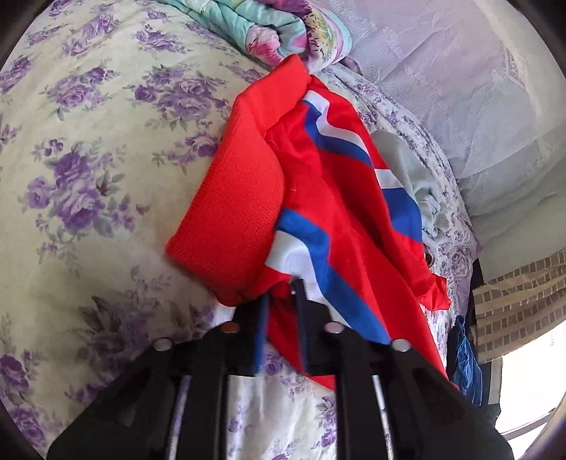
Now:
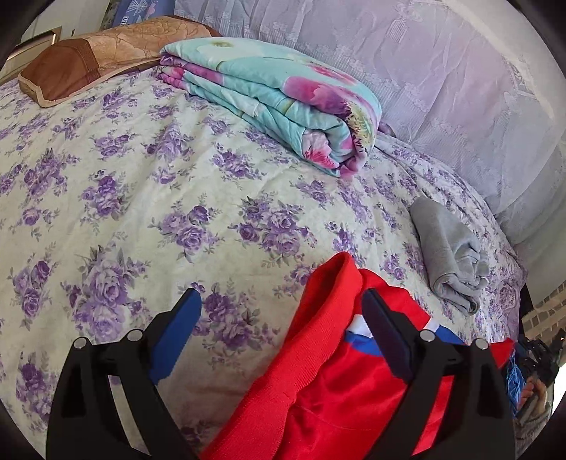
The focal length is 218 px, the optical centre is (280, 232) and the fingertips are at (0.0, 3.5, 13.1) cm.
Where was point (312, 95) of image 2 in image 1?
out of view
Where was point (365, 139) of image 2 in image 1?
[323, 40]
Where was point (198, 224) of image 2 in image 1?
[88, 82]
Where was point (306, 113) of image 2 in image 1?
[259, 9]
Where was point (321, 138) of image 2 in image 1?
[270, 32]
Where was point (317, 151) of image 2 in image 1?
[262, 44]
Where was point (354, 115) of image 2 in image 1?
[314, 15]
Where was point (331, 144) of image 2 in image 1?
[281, 40]
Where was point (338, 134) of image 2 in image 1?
[291, 30]
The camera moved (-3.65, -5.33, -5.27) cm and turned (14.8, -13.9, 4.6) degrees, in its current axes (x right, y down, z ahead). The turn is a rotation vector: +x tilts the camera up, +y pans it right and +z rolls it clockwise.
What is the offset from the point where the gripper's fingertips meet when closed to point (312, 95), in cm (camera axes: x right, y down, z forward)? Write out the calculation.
Match in image 1: out of view, so can't triangulate
Depth ≈ 26.1 cm
Right of the camera ≈ 4.5 cm
Down from the camera ≈ -19.5 cm
Offset = (right, down, depth) - fingertips = (4.5, -19.5, 26.1) - (0.0, 3.5, 13.1) = (4.5, -23.0, 13.0) cm
If I closed now, would that point be between the fingertips? no
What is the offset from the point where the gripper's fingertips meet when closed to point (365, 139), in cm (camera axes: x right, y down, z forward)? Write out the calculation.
Match in image 1: (323, 40)
Lens distortion: too large to triangulate
Depth ≈ 27.1 cm
Right of the camera ≈ 12.0 cm
Down from the camera ≈ -13.2 cm
Offset = (right, down, depth) - fingertips = (12.0, -13.2, 27.1) - (0.0, 3.5, 13.1) = (12.0, -16.7, 14.0) cm
If I closed now, would that point be between the fingertips? no
